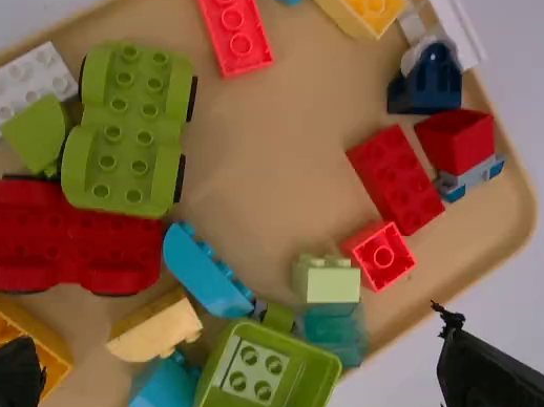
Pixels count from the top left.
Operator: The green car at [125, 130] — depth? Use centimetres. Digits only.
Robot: 21.3
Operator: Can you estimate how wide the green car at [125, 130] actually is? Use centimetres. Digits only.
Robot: 5.0
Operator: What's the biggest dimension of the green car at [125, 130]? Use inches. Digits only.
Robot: 3.6
